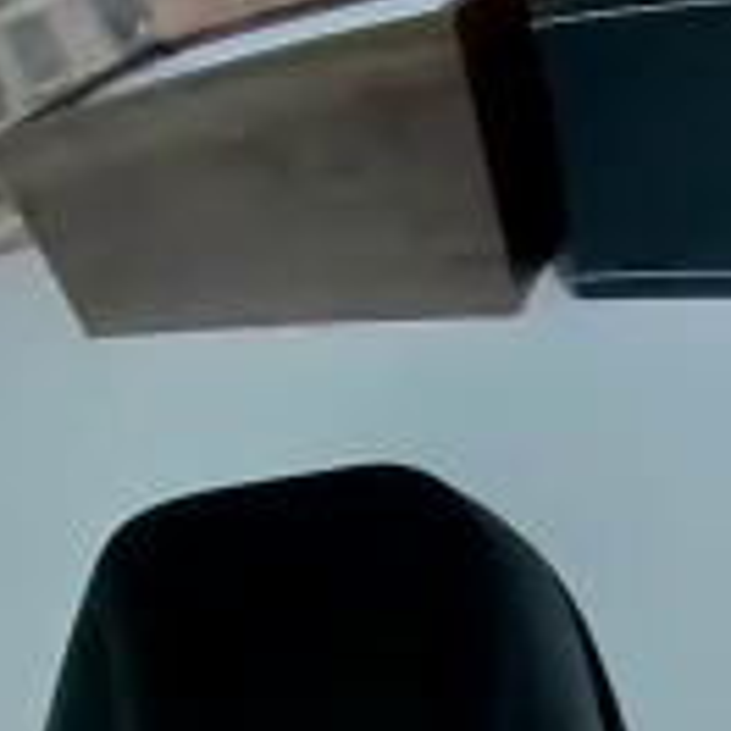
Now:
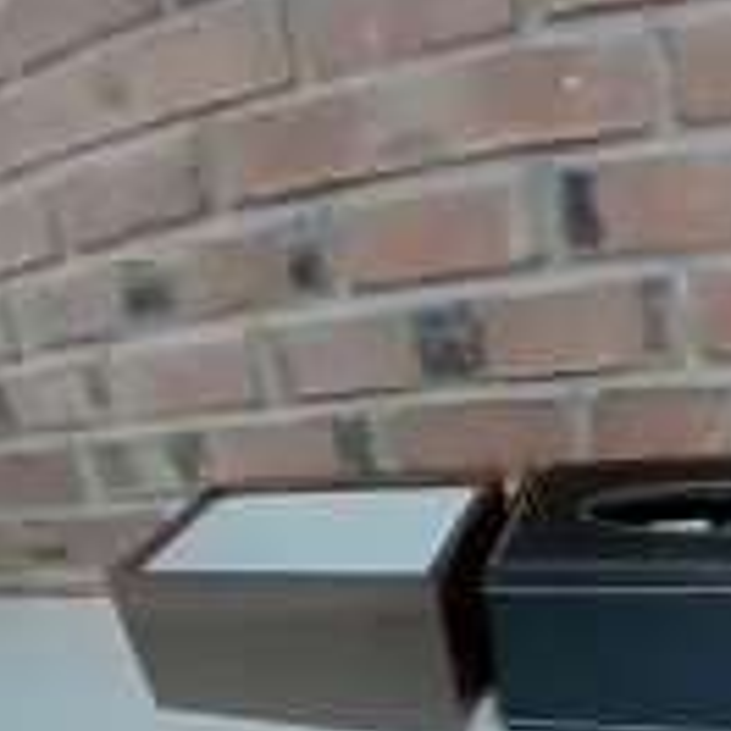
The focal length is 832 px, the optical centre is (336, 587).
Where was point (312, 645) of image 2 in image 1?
[275, 178]
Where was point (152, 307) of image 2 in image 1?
out of view
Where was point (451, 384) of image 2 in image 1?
out of view
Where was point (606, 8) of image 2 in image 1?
out of view
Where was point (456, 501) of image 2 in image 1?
out of view
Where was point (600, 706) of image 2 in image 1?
out of view
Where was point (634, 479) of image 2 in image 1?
out of view
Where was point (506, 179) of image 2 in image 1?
out of view
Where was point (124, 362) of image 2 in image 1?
out of view
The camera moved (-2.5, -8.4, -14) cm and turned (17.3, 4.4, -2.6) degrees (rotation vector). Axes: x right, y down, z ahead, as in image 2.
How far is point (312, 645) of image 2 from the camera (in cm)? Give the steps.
In image 1: (275, 178)
Lens distortion: too large to triangulate
Depth ≈ 42.9 cm
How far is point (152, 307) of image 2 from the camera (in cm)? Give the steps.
In image 1: out of view, so can't triangulate
Depth ≈ 51.6 cm
